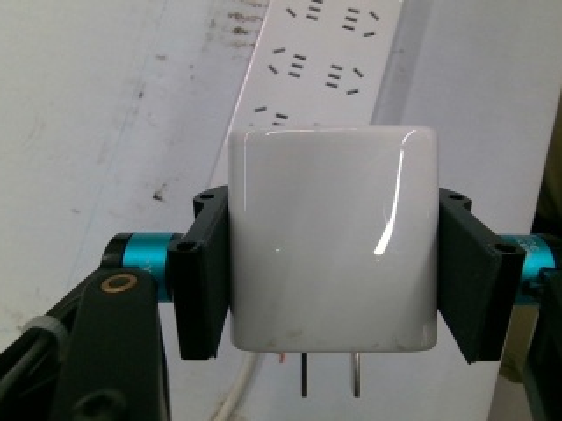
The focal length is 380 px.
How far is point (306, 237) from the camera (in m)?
0.091
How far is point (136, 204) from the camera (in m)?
0.265
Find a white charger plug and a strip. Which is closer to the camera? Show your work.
White charger plug: at (334, 237), depth ≈ 9.1 cm
Strip: at (334, 53), depth ≈ 24.9 cm
Compare the depths: 9.1 < 24.9
Answer: white charger plug
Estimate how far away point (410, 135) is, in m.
0.091
